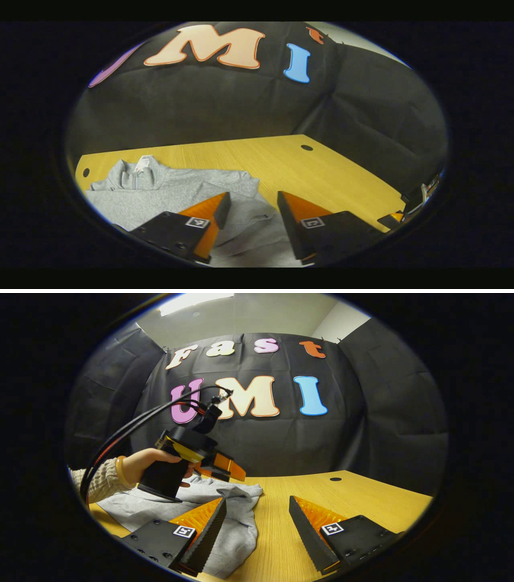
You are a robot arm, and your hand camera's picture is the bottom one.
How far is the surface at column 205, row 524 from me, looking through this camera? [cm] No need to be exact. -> 8 centimeters.
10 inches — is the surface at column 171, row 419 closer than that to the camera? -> No.
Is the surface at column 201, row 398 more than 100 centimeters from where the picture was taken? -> No.
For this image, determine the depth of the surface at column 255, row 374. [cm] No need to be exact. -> 74 centimeters.
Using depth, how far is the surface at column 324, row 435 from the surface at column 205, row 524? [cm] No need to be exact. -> 78 centimeters.
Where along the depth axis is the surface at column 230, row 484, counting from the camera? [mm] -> 479 millimeters.
